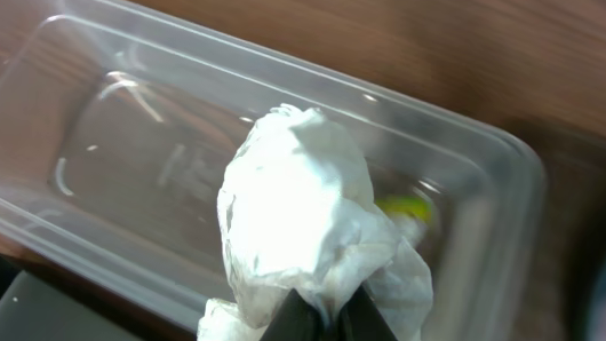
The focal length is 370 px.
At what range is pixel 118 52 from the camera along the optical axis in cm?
28.3

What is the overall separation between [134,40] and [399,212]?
206mm

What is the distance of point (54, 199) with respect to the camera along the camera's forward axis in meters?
0.290

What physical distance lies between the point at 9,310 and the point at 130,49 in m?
0.200

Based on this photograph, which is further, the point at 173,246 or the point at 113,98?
the point at 113,98

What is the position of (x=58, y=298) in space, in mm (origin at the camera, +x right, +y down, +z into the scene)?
(-170, 89, 269)

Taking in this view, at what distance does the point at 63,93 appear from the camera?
0.287 metres

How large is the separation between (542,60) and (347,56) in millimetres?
155

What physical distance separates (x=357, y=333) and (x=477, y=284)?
0.429 feet

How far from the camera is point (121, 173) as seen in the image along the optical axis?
0.949ft

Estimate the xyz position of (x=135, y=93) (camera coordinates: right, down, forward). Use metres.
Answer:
(-0.135, -0.063, 0.307)

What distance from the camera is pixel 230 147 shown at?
0.934 ft

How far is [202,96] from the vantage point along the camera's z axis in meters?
0.296

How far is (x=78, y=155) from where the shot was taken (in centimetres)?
29.8

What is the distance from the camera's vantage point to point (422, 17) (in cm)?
30.1

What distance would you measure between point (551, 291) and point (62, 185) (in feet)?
1.170

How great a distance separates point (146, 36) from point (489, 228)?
226 mm

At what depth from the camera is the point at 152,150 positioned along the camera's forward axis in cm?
29.1

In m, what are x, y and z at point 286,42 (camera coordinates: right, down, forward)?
(-0.013, -0.106, 0.309)

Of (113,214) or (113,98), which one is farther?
(113,98)

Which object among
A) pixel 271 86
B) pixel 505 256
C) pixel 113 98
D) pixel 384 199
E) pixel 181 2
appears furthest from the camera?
pixel 181 2

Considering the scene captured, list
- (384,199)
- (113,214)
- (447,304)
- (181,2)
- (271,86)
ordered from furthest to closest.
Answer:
(181,2)
(113,214)
(384,199)
(271,86)
(447,304)

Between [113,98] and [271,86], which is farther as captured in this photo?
[113,98]
